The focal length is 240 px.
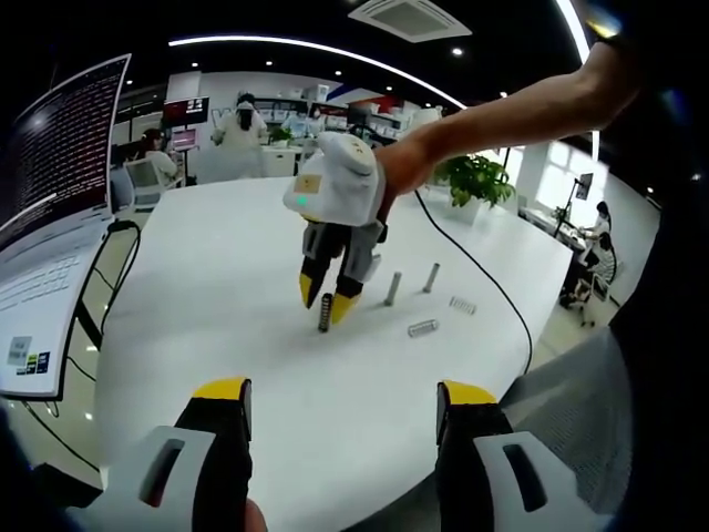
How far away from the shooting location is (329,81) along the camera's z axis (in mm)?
4360

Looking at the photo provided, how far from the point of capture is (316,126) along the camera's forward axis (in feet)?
13.82

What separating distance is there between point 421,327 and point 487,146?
261mm

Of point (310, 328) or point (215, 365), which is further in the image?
point (310, 328)

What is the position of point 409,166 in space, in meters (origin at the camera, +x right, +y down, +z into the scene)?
(0.061, -0.110, 0.212)

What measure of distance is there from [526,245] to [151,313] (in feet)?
4.33

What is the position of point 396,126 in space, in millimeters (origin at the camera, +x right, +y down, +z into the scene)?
(1175, -3688, 4867)

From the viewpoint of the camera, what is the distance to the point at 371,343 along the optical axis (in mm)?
301

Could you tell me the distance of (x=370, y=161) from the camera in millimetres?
159

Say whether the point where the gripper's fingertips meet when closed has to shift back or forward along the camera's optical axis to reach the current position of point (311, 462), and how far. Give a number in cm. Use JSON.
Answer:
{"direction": "forward", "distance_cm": 4.7}

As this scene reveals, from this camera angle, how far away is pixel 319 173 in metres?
0.17

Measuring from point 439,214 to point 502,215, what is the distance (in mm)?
863

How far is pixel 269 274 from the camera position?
15.41 inches

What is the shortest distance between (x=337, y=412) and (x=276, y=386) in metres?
0.07

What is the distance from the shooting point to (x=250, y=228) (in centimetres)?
53.5

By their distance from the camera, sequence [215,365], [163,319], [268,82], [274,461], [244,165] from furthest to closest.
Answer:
[268,82] > [244,165] > [163,319] > [215,365] > [274,461]

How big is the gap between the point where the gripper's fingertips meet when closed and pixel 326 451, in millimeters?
124

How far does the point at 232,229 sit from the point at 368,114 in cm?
419.7

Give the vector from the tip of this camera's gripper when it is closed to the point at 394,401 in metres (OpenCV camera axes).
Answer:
(0.048, 0.081, 0.115)

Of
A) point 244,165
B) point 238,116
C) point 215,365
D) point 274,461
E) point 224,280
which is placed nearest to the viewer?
point 274,461

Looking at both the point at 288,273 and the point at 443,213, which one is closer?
the point at 288,273

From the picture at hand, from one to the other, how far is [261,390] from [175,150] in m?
3.37

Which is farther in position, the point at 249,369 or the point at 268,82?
the point at 268,82

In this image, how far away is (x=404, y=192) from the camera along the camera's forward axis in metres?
0.23

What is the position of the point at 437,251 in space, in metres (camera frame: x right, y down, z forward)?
(0.234, -0.066, 0.587)

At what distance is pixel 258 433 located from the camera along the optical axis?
0.18 meters

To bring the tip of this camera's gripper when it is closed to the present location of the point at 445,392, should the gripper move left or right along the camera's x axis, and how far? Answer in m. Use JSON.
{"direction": "right", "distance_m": 0.040}
